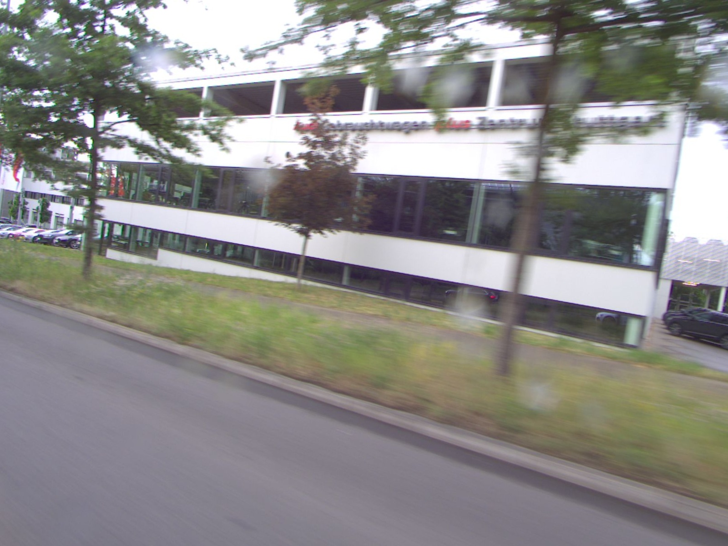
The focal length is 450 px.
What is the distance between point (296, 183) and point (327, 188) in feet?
6.02

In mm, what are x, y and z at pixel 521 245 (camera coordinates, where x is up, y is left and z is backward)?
(346, -2083, -5822)

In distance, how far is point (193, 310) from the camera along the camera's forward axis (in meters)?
9.61

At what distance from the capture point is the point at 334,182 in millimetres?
17474

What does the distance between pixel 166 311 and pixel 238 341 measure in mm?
3391

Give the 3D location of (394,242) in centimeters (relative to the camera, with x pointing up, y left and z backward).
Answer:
(126, -134, -1946)

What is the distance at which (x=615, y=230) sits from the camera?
2358cm

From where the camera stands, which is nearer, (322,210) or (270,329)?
(270,329)

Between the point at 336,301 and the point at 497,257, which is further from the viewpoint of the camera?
the point at 497,257

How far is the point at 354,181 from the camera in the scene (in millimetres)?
17199

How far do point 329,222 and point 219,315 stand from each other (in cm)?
951

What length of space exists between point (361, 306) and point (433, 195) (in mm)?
13159

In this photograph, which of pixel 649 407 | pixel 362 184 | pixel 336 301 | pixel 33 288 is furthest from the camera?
pixel 362 184

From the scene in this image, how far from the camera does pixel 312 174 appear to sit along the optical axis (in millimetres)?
16641

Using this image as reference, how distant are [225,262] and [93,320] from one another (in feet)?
56.8

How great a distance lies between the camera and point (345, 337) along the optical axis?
23.2 ft

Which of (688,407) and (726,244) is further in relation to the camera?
(726,244)

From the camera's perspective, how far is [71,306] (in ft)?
32.0

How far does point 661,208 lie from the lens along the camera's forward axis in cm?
1415

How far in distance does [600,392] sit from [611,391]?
31 cm

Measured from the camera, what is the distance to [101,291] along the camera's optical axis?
1022cm

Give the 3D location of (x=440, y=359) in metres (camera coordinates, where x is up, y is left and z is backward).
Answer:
(-1.08, -1.00, -5.78)

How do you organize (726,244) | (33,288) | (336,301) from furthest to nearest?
(726,244)
(336,301)
(33,288)
